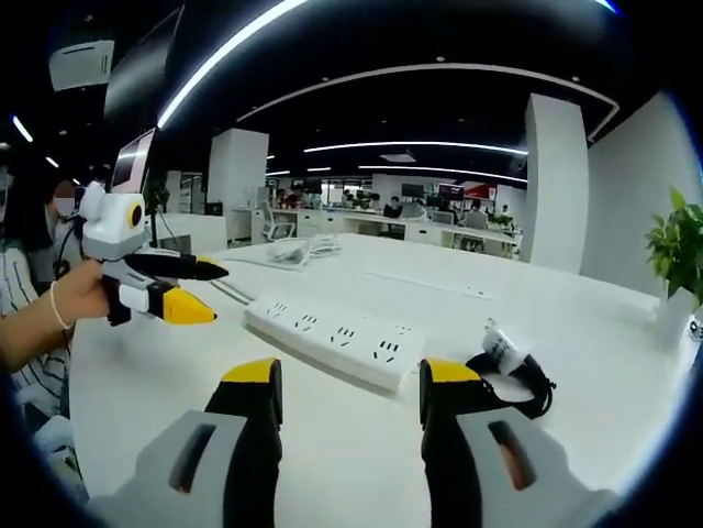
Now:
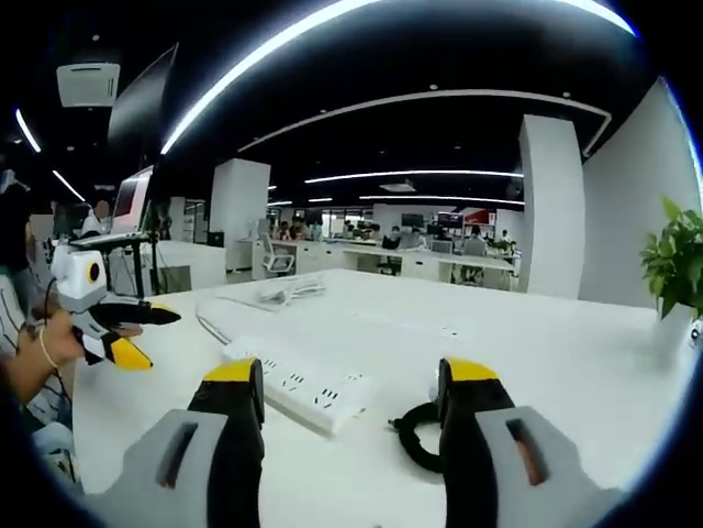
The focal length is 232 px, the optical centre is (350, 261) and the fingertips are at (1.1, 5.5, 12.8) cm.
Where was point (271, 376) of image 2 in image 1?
[314, 332]
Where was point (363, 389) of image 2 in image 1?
[419, 341]
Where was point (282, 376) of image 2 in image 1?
[328, 331]
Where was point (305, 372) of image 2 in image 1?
[351, 325]
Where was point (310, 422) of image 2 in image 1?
[367, 382]
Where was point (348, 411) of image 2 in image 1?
[410, 366]
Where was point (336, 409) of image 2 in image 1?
[399, 364]
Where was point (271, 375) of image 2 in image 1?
[314, 331]
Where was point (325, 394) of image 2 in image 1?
[384, 347]
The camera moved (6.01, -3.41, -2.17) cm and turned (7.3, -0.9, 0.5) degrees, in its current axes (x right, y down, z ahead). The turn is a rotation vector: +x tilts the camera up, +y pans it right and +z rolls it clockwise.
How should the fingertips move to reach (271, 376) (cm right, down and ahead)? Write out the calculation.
In image 1: (314, 332)
Lens distortion: too large to triangulate
Estimated depth ≈ 23.4 cm
Right of the camera ≈ -9.1 cm
Down from the camera ≈ 13.3 cm
From the fingertips = (right, down, depth) - fingertips = (-9.1, 13.3, 23.4) - (1.1, 5.5, 12.8) = (-10.2, 7.8, 10.6) cm
Between the fingers? no
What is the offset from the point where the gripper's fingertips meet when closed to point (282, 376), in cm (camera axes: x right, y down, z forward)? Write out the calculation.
In image 1: (328, 331)
Lens distortion: too large to triangulate
Estimated depth ≈ 23.5 cm
Right of the camera ≈ -7.8 cm
Down from the camera ≈ 13.2 cm
From the fingertips = (right, down, depth) - fingertips = (-7.8, 13.2, 23.5) - (1.1, 5.5, 12.8) = (-8.9, 7.7, 10.7) cm
Between the fingers? no
